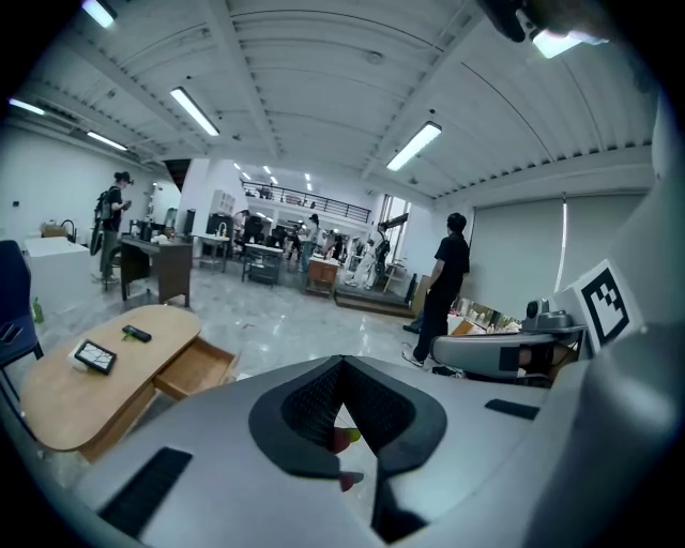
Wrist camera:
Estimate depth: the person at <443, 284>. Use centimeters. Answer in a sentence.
The distance from the camera to the person at <443, 284> is 138.2 centimeters.
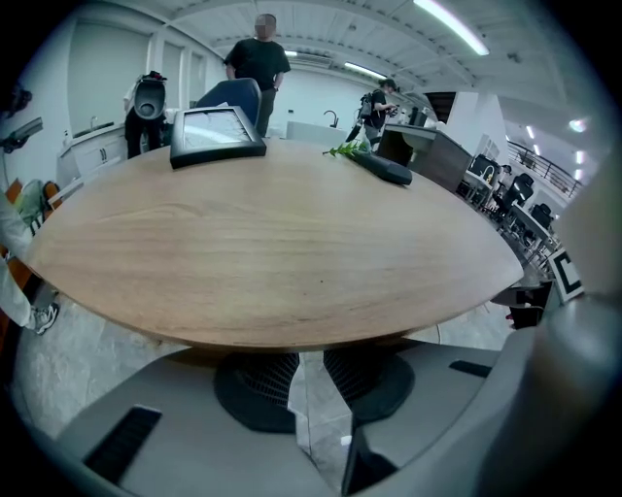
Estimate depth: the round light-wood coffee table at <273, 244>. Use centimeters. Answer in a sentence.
The distance from the camera to the round light-wood coffee table at <273, 244> is 6.8 centimeters.
